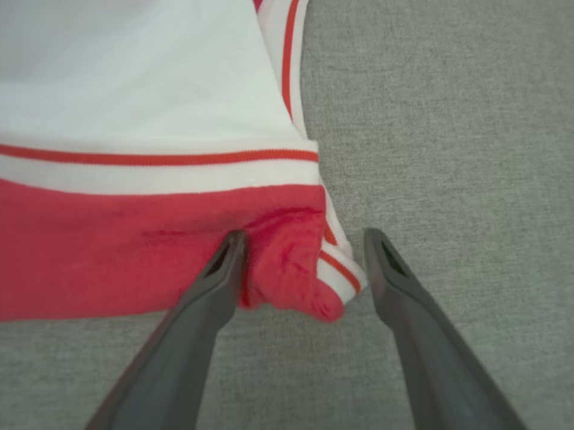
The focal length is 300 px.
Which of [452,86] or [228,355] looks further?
[452,86]

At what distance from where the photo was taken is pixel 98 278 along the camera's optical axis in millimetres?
100

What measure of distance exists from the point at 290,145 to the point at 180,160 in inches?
1.56

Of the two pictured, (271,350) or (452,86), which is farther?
(452,86)

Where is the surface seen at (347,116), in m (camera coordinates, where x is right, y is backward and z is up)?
(0.025, -0.123, 0.042)

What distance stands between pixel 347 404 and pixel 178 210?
0.282ft

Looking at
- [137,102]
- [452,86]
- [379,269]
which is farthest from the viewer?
[452,86]

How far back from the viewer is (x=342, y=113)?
123mm

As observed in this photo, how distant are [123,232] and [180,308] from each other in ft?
0.142

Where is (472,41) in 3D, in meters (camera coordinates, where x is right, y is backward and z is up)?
(0.091, -0.139, 0.085)

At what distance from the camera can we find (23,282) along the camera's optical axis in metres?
0.098

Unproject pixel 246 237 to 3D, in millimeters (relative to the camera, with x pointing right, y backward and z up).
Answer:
(-14, -102, -8)

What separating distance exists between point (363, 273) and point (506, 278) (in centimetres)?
5.6

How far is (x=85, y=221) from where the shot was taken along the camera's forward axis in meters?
0.099

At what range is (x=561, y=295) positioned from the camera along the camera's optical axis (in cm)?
10.7

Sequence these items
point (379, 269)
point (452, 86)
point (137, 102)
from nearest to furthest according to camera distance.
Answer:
point (379, 269) < point (137, 102) < point (452, 86)

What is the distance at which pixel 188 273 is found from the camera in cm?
10.0

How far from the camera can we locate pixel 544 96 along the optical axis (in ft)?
0.431

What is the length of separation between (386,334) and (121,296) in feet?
0.301

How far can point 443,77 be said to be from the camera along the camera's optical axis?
0.131 meters

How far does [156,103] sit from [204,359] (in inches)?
3.58

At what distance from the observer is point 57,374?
0.096 metres

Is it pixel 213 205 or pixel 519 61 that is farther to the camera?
pixel 519 61
